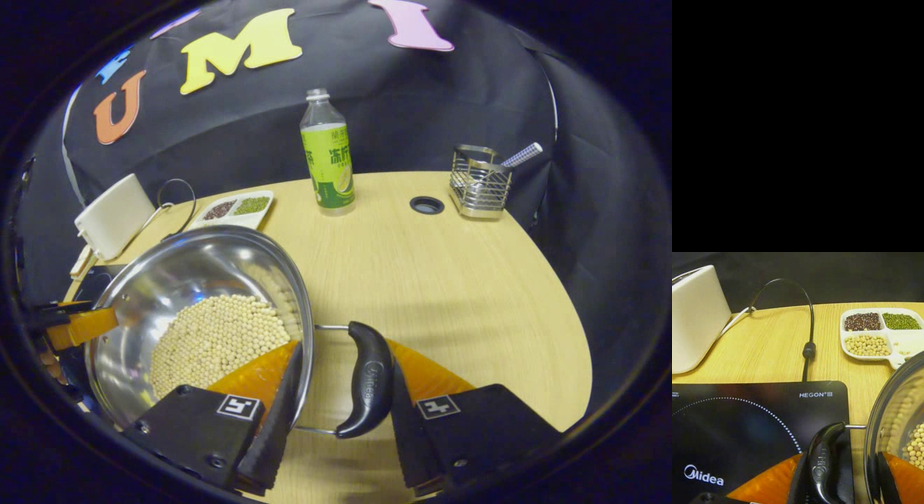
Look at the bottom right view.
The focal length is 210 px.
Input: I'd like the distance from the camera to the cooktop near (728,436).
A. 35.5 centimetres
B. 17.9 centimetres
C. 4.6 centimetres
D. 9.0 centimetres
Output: B
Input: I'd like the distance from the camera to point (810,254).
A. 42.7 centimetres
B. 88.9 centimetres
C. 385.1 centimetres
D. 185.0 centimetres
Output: A
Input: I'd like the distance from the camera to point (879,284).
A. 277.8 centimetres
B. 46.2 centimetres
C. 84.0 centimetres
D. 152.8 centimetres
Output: B
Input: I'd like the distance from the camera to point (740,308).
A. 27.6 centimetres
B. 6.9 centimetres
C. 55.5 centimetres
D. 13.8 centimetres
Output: C
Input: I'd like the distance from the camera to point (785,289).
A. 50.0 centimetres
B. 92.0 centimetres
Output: A
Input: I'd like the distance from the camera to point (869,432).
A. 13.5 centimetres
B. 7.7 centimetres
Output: A
